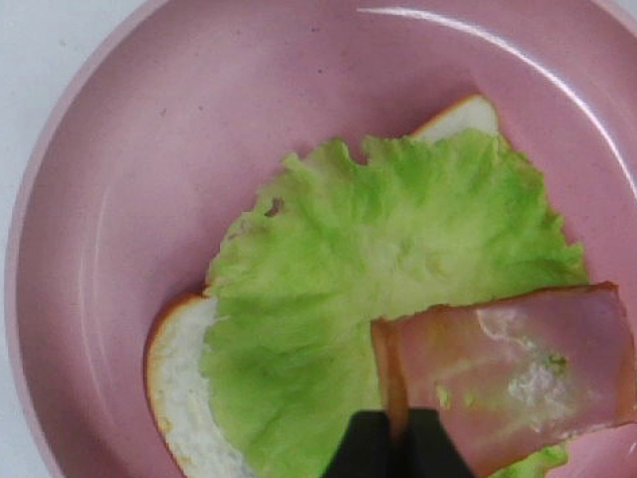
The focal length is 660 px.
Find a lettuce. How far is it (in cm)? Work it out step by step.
Location: (352, 286)
Opposite edges: (211, 392), (522, 154)
Apparent size = sqrt((522 - 211)^2 + (392 - 154)^2) = 392 px
Real size ≈ 11.2 cm
Distance from the camera = focal length * real size / apparent size = 660 * 11.2 / 392 = 18.9 cm
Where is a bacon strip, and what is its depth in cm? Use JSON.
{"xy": [513, 373], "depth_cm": 16.6}
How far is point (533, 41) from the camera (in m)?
0.20
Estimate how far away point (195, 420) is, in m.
0.19
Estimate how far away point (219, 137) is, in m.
0.20
